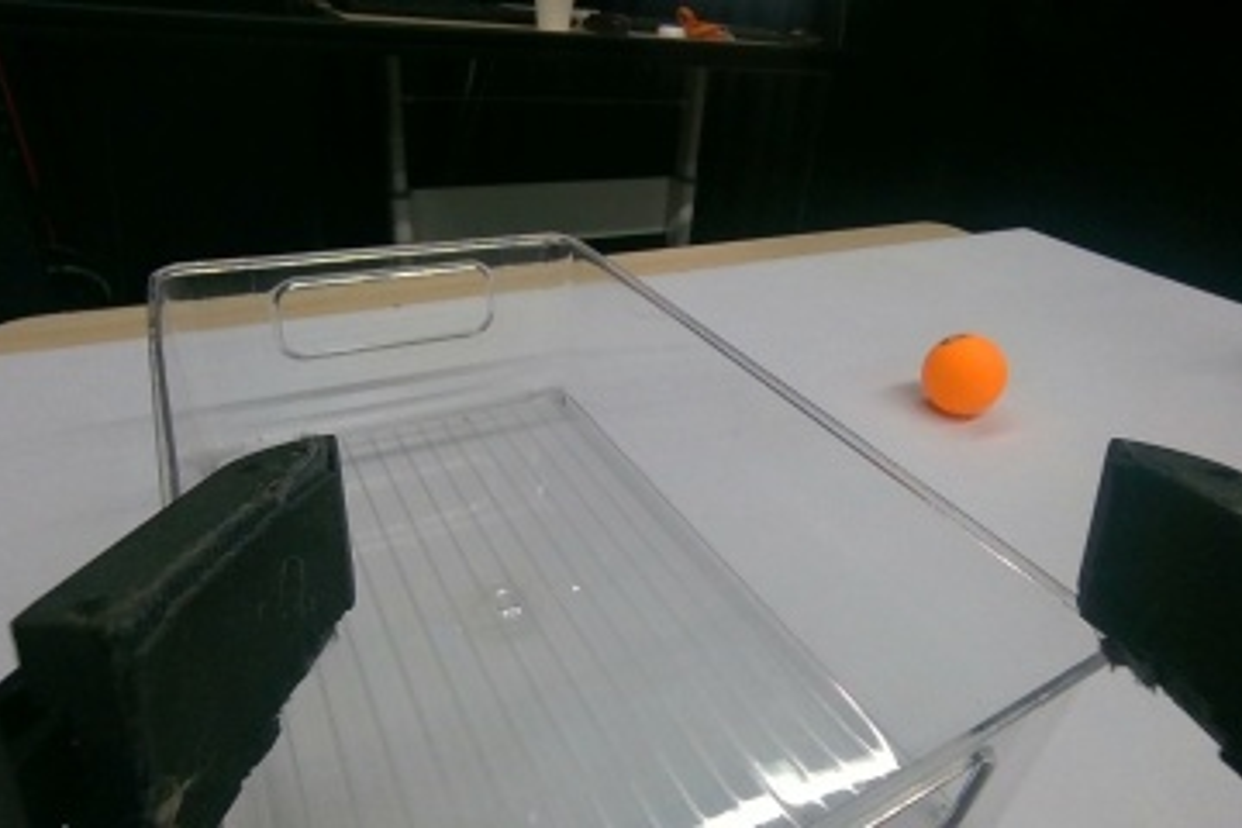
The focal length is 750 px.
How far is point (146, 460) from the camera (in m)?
0.301
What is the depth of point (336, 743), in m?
0.198
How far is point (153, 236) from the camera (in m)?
1.286
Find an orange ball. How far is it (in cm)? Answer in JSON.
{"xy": [967, 370], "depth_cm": 36.8}
